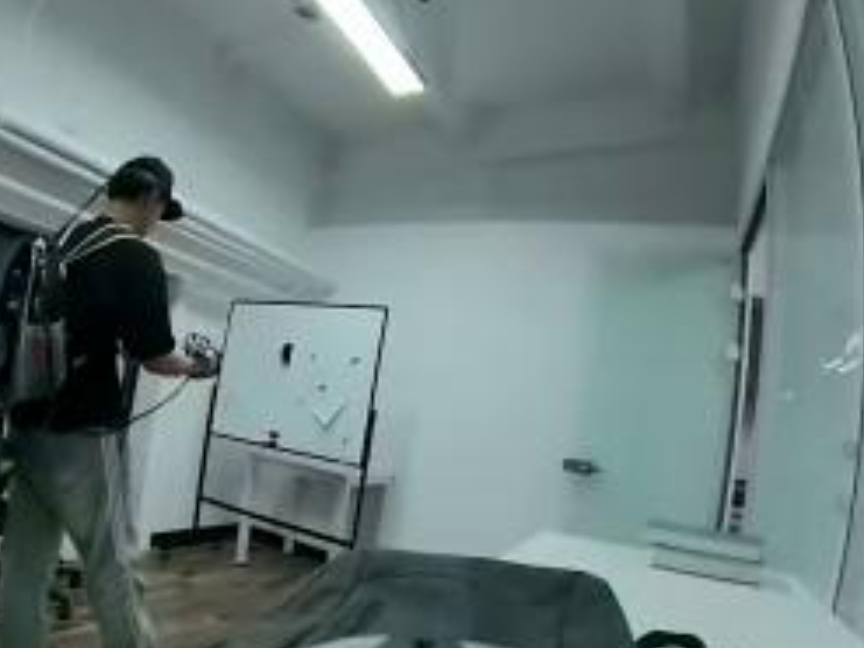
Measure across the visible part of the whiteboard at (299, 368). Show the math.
Real size: about 91.0 cm
Edges: (286, 450), (310, 305)
Size in the image = sqrt((310 - 286)^2 + (450 - 305)^2) = 147 px
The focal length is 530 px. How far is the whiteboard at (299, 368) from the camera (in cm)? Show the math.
Distance from the camera = focal length * real size / size in the image = 530 * 91.0 / 147 = 328.1 cm
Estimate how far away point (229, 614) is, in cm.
272.2
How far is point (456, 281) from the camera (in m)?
3.67
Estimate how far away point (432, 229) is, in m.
3.84
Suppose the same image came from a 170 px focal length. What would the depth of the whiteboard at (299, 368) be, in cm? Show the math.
Distance from the camera = focal length * real size / size in the image = 170 * 91.0 / 147 = 105.2 cm
